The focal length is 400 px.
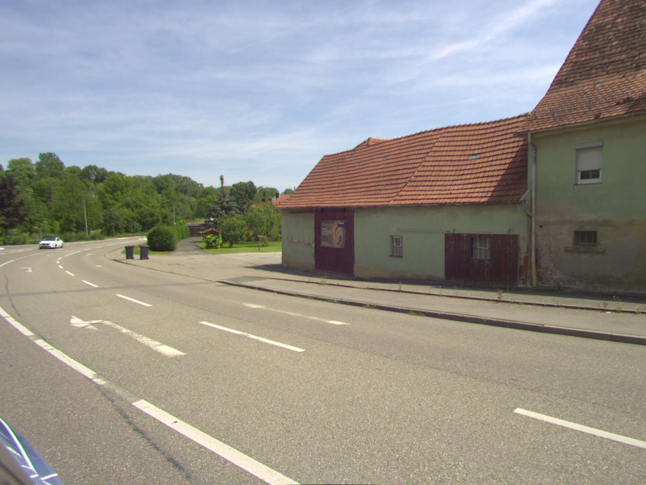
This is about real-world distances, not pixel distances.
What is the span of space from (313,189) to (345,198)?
16.5 feet

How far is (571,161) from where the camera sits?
1231 cm

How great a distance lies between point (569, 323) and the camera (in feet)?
23.1

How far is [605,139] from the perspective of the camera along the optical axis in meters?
11.5

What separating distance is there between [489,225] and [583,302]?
212 inches

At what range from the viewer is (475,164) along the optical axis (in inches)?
666

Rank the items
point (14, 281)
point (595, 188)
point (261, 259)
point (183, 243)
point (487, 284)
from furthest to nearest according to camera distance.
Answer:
point (183, 243)
point (261, 259)
point (14, 281)
point (487, 284)
point (595, 188)

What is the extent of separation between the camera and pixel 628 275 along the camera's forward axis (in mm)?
11150

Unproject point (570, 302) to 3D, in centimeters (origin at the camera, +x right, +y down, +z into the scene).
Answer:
(568, 135, 907)

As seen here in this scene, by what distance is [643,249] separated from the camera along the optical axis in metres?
10.8

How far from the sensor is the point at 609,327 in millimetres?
6709

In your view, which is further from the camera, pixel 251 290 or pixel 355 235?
pixel 355 235

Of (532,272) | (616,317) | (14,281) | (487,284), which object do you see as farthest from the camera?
(14,281)

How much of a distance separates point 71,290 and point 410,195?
13837mm

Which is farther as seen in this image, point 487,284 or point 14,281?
point 14,281

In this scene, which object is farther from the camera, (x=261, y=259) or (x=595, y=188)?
(x=261, y=259)

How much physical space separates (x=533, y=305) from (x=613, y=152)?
20.7 feet

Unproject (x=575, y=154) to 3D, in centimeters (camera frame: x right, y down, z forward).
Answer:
(782, -266, 1225)

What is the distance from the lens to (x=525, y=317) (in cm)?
759

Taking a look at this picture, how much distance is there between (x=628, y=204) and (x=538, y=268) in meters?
3.16

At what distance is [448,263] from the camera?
15.8 m

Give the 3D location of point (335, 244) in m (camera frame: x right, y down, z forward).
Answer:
(0.73, 0.12, 22.26)

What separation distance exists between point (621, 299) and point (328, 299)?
7.99 m
